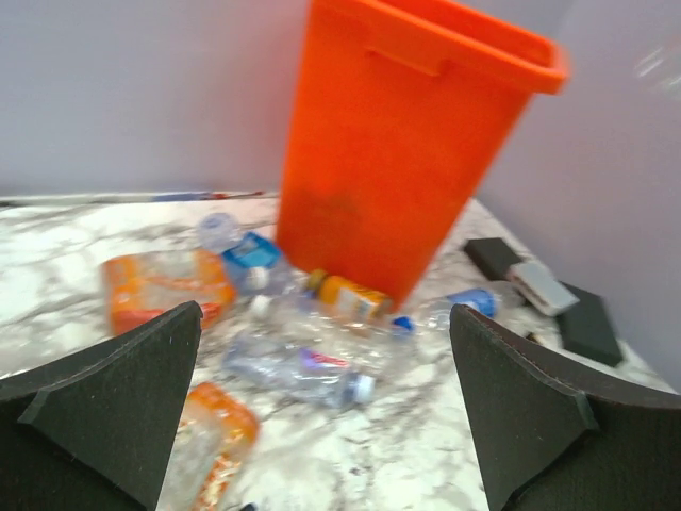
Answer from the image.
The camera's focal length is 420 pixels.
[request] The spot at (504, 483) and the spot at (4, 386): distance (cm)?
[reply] roughly 11 cm
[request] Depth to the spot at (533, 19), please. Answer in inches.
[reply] roughly 31 in
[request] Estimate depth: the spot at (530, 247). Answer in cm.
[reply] roughly 93 cm
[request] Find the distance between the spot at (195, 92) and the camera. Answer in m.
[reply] roughly 0.63 m
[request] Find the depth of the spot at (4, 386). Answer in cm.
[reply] roughly 8 cm
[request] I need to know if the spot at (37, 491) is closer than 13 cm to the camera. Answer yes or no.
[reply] yes
